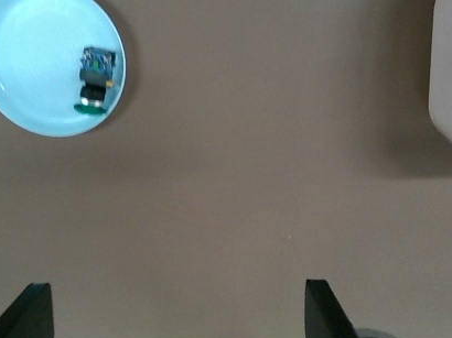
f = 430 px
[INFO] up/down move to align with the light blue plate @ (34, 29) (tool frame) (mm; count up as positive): 150
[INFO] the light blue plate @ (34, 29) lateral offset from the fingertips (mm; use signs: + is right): -200
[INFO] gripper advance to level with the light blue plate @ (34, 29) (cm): 36
